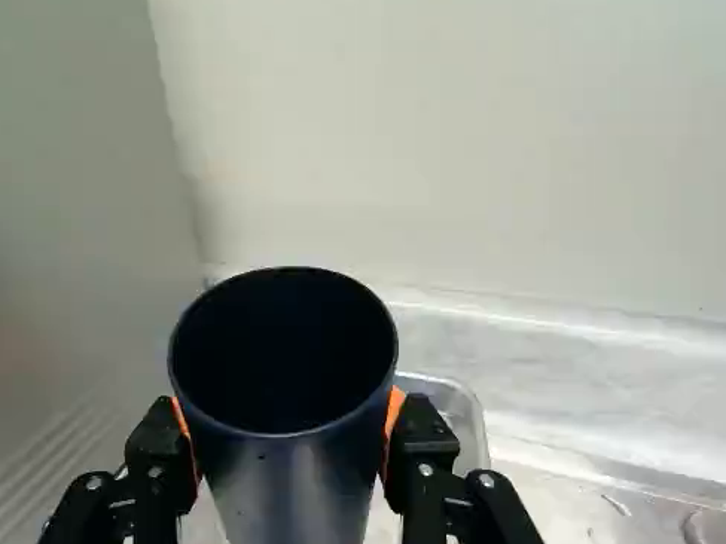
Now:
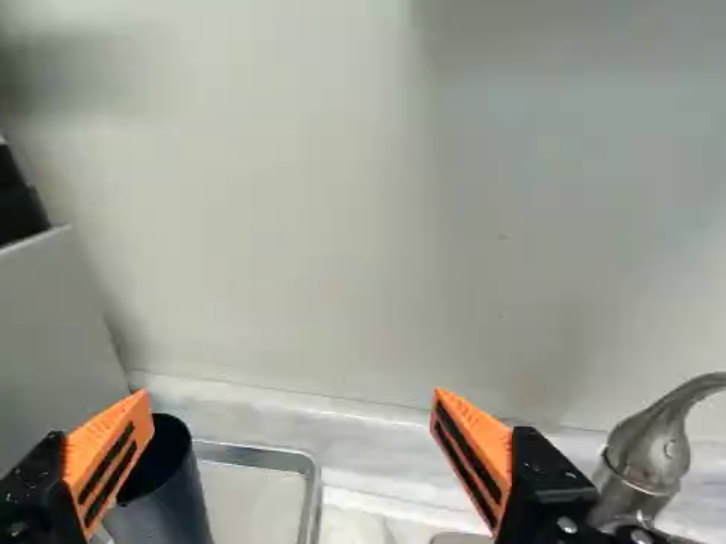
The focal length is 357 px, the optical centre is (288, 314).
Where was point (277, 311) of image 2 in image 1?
[443, 138]
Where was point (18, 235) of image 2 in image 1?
out of view
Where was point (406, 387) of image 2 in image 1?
[652, 274]
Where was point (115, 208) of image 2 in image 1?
out of view
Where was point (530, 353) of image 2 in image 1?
out of view
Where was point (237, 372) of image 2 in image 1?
[352, 258]
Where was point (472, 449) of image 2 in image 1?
on the gripper
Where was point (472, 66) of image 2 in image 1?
out of view
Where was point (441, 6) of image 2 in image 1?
out of view
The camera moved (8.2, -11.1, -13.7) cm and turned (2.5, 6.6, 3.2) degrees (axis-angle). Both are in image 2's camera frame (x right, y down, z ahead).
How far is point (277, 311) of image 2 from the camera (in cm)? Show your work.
Same point in image 1: (443, 138)
Lens distortion: small
With the camera's turn undone = (443, 138) rotated by (-2.5, -6.6, -3.2) degrees = (385, 157)
Shift in y = 157 - 311 = -154 px
Pixels from centre = 157 - 314 = -157 px
Depth = (focal length * move down - pixels from centre * move ahead) / shift = (357 * (-11.1) - (-157) * (-13.7)) / (-154) = (-3962.7 - 2150.9) / (-154) = -6113.6 / (-154) = 39.7 cm
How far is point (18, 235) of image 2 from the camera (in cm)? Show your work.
Same point in image 1: out of view, so can't triangulate
Depth by eye ~ 28.9 cm
